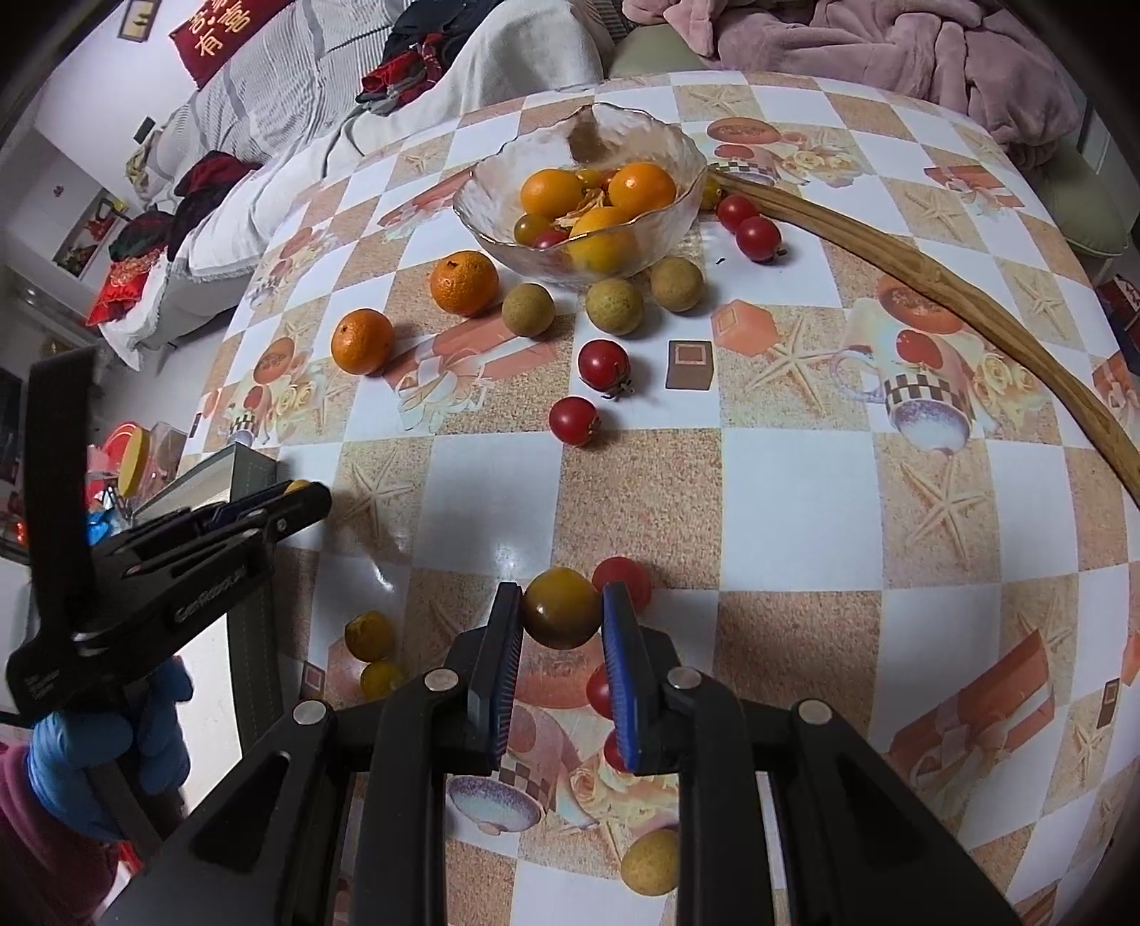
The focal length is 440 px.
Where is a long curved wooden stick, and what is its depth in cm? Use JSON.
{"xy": [884, 252], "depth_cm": 15.4}
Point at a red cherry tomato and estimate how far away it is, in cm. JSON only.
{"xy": [576, 422], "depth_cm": 17.1}
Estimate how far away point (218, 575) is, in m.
0.107
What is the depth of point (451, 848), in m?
0.146
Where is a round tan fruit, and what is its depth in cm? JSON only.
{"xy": [528, 307], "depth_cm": 18.9}
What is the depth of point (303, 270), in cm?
32.0
